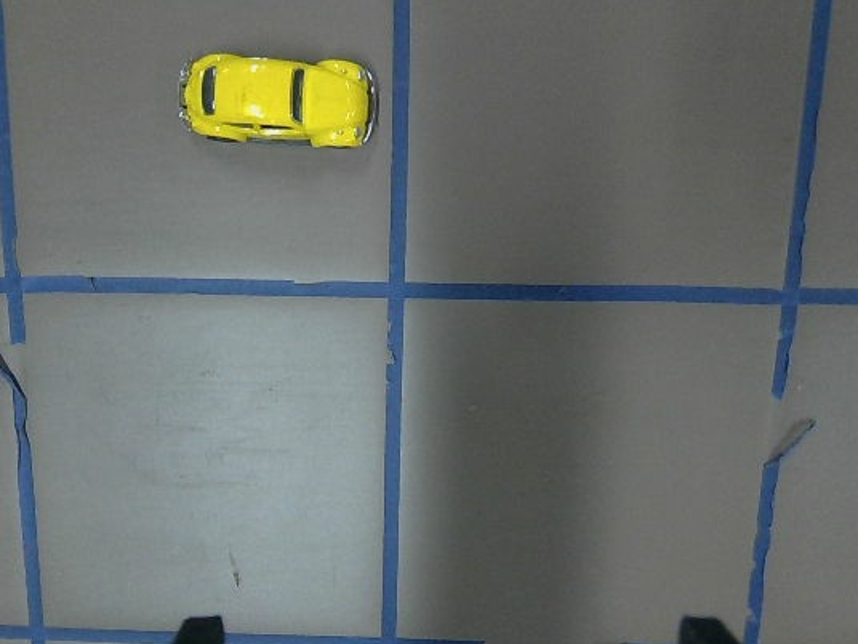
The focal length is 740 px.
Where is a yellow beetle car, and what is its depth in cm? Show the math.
Pixel: (236, 98)
Edge pixels: (180, 95), (377, 105)
Apparent size = sqrt((377 - 180)**2 + (105 - 95)**2) = 197 px
True size ~ 11.4 cm
Distance from the camera = focal length * true size / apparent size = 740 * 11.4 / 197 = 42.8 cm
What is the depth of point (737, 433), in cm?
47.0
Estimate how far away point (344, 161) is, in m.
0.448
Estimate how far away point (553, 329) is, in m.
0.461
